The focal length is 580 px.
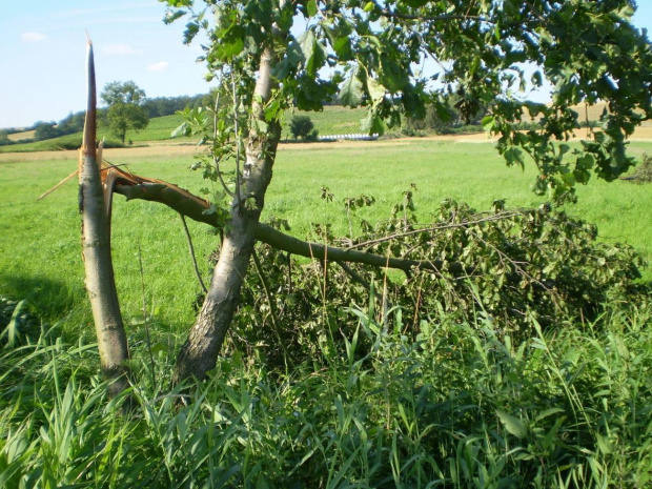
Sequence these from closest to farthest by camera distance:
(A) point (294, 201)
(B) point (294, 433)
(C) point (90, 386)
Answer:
(B) point (294, 433)
(C) point (90, 386)
(A) point (294, 201)

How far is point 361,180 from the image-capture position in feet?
72.7

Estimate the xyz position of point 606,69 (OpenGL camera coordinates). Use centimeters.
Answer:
(146, 91, -302)

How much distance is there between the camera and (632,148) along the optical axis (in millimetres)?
33875

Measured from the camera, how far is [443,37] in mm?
4102

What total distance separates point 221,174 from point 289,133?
2.06 ft

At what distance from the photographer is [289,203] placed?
1525cm

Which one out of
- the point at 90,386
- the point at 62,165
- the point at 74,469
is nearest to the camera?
the point at 74,469

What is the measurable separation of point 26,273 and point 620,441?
27.4ft

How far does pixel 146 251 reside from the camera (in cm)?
1046

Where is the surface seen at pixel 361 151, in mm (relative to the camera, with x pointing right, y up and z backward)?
(2443, 6418, -40312)

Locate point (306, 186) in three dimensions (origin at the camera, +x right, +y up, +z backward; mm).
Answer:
(-667, 1984, -19938)

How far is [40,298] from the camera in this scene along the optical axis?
6957 millimetres

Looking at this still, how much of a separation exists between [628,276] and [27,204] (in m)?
17.1

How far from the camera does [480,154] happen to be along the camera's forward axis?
117 feet

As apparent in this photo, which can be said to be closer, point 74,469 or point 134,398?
point 74,469

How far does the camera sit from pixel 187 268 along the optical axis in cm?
894

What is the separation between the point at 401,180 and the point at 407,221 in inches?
632

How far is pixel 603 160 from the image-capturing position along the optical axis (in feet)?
11.5

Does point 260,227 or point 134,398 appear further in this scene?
point 260,227

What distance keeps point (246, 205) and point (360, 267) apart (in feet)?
7.11

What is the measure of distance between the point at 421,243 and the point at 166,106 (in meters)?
15.5
